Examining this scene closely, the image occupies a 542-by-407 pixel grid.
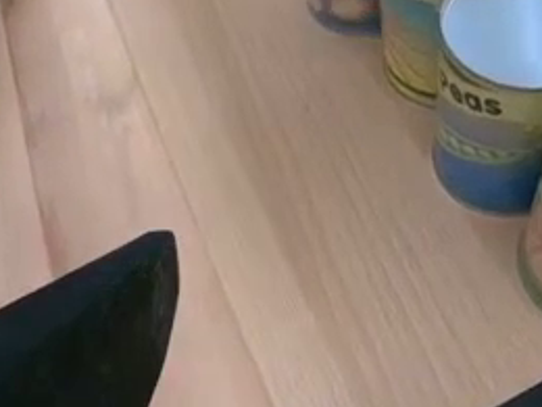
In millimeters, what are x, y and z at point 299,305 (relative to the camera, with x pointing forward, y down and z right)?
(306, 45, 13)

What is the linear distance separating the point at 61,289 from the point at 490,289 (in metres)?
0.240

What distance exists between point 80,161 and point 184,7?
0.189 metres

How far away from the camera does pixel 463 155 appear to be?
0.286 metres

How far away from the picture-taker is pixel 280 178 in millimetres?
341

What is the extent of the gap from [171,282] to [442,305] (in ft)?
0.683

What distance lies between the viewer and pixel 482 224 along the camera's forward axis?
1.013 feet

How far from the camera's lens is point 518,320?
28.4cm

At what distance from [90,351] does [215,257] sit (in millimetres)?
244

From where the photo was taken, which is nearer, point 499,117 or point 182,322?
point 499,117

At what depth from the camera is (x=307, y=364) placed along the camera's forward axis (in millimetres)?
292

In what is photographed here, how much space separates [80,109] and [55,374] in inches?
20.87

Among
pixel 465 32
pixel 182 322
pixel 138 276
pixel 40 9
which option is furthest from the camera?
pixel 40 9

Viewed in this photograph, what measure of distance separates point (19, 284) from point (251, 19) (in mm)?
256

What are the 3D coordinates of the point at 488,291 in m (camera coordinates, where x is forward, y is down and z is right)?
(0.292, 0.038, 0.096)

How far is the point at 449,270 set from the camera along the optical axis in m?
0.301

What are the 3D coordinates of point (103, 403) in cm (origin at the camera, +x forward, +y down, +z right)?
(8.7, 2.4, -2.0)

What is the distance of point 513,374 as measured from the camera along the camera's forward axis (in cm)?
27.3

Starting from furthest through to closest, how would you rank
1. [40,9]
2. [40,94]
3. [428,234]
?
[40,9] → [40,94] → [428,234]

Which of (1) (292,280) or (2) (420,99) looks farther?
(2) (420,99)

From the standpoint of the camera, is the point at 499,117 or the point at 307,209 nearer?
the point at 499,117

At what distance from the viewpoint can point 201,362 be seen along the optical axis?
45.7cm

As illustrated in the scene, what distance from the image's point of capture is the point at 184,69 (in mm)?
389
